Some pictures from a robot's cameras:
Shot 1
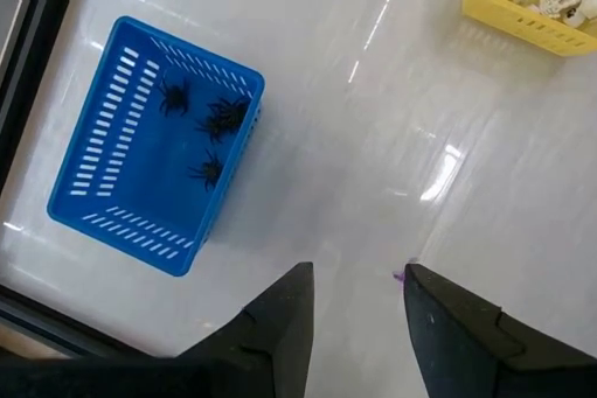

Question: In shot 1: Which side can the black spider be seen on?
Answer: Left.

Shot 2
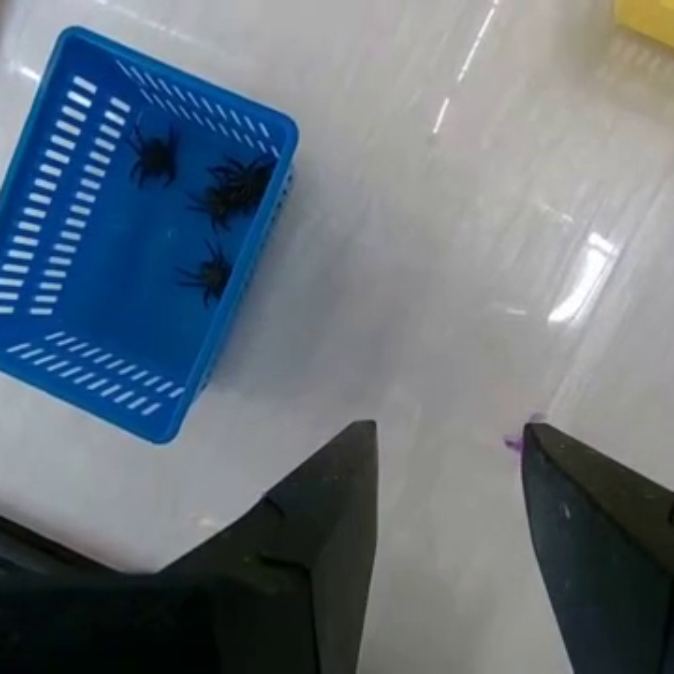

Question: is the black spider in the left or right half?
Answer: Left.

